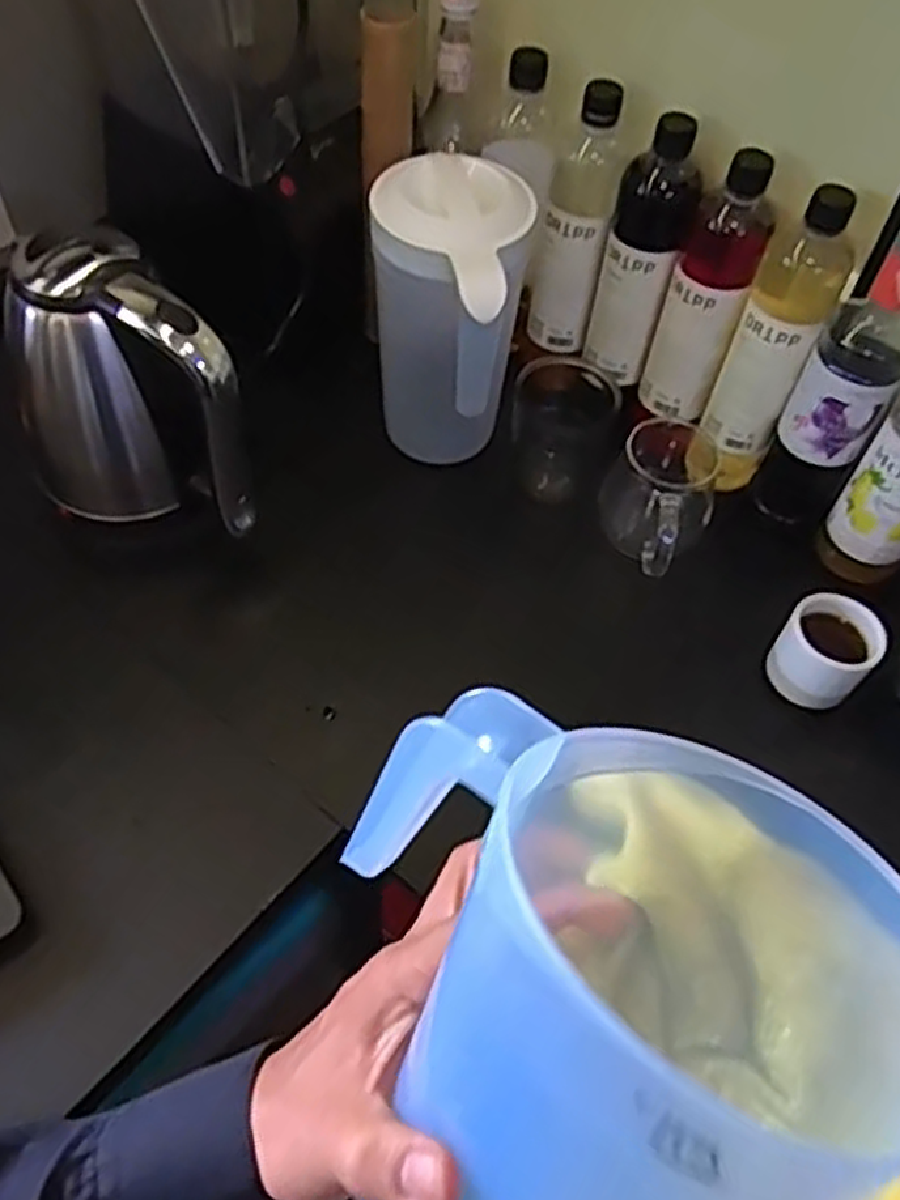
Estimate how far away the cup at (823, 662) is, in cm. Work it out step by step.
Edges: (858, 601), (793, 705)
Real size: about 9.5 cm
Size in the image = sqrt((858 - 793)^2 + (705 - 601)^2) = 123 px
Focal length: about 930 px
Depth = focal length * real size / size in the image = 930 * 9.5 / 123 = 71.8 cm
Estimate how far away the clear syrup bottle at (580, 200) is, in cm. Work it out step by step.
Edges: (608, 79), (547, 352)
Real size: about 24.5 cm
Size in the image = sqrt((608 - 547)^2 + (352 - 79)^2) = 280 px
Depth = focal length * real size / size in the image = 930 * 24.5 / 280 = 81.4 cm
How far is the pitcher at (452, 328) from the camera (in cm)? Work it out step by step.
Edges: (468, 154), (417, 462)
Real size: about 25.6 cm
Size in the image = sqrt((468 - 417)^2 + (462 - 154)^2) = 312 px
Depth = focal length * real size / size in the image = 930 * 25.6 / 312 = 76.3 cm
